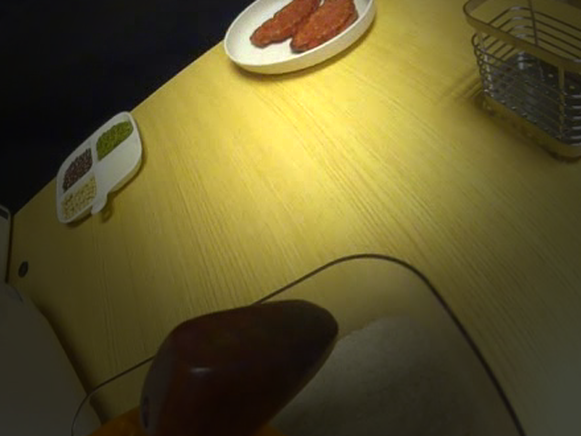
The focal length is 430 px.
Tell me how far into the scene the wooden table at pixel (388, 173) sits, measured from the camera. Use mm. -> Maybe 329 millimeters.
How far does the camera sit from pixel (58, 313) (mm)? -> Maybe 418 millimeters.
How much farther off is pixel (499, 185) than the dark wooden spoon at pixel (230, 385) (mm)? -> Roughly 208 millimeters farther from the camera.
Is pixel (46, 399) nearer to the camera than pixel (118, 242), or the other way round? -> Pixel (46, 399), it seems.
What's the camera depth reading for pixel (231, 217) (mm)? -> Roughly 383 millimeters from the viewpoint.
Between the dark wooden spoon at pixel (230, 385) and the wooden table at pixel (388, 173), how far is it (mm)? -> approx 284 millimeters
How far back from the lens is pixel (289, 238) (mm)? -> The camera is 339 millimeters from pixel (289, 238).
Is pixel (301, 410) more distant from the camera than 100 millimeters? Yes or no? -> yes
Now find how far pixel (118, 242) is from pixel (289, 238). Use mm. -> I get 215 millimeters.
